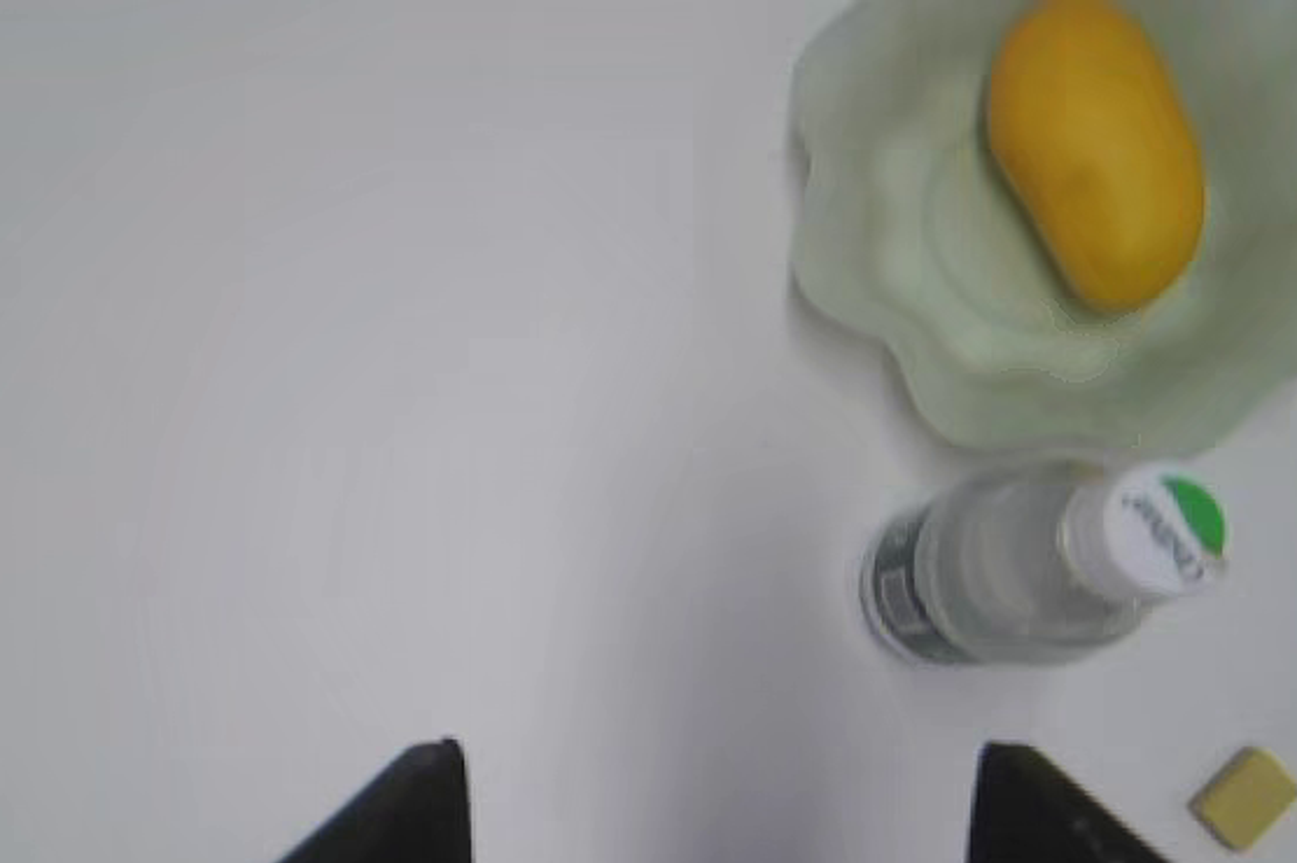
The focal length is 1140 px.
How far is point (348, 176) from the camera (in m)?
0.432
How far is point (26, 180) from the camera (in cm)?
42.3
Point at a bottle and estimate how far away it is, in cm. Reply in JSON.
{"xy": [1036, 565], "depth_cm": 29.4}
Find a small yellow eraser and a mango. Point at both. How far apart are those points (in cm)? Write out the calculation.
Small yellow eraser: pixel (1249, 794), depth ≈ 40.9 cm
Mango: pixel (1090, 129), depth ≈ 39.9 cm
Gap in the image plane ≈ 23.9 cm
Depth gap = 40.9 - 39.9 = 1.0 cm
Total distance = √(gap in the image plane² + depth gap²) = √(23.9² + 1.0²) = 23.9 cm
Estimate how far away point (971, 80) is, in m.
0.446
